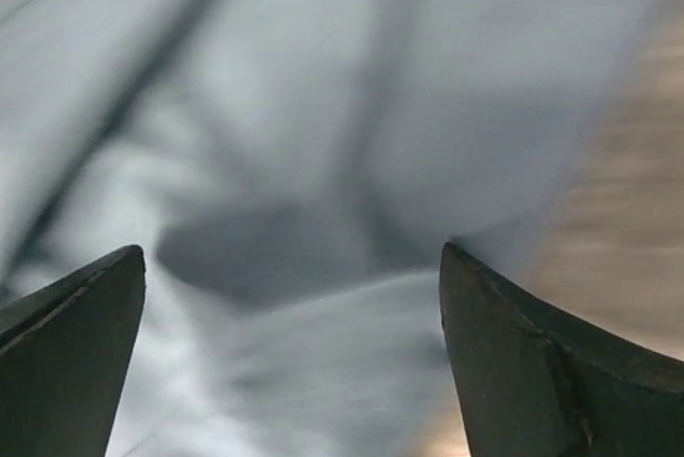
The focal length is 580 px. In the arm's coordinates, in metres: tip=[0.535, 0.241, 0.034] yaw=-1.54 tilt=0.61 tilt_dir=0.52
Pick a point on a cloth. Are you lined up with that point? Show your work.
Cloth: at (287, 65)
Spot straight below the gripper: (305, 242)
Gap right in the picture ≈ -0.004 m
Gap up in the picture ≈ 0.047 m
Picture right, in the arm's axes = (cos(yaw), sin(yaw)) = (cos(-1.54), sin(-1.54)) = (0.031, -1.000)
Picture up, in the arm's axes = (-sin(yaw), cos(yaw)) = (1.000, 0.031)
Move = gap right × picture right + gap up × picture up = -0.004 × (0.031, -1.000) + 0.047 × (1.000, 0.031) = (0.047, 0.005) m
New position = tip + move = (0.535, 0.241) + (0.047, 0.005) = (0.582, 0.246) m
Distance to move = √(0.047² + 0.005²) = 0.047 m
Lined up (within 0.02 m)? 0.047 ≥ 0.02, so no
